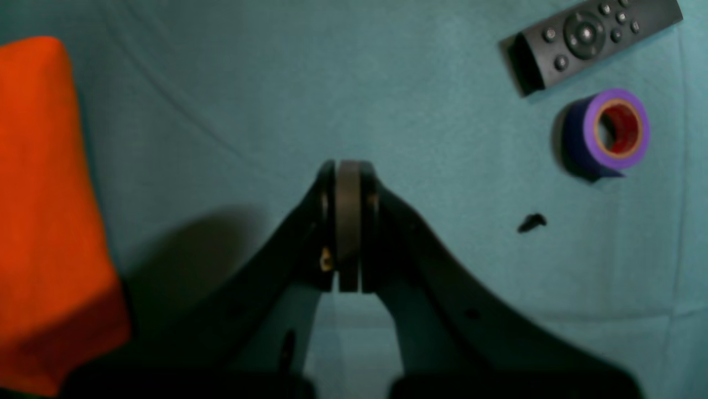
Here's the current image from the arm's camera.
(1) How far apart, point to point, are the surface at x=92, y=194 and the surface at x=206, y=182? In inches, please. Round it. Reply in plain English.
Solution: The straight-line distance between the surface at x=92, y=194 and the surface at x=206, y=182 is 2 in.
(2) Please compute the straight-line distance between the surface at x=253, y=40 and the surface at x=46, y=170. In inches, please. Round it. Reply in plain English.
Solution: The straight-line distance between the surface at x=253, y=40 and the surface at x=46, y=170 is 5 in.
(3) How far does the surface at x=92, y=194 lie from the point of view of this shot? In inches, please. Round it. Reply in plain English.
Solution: In this image, the depth of the surface at x=92, y=194 is roughly 6 in.
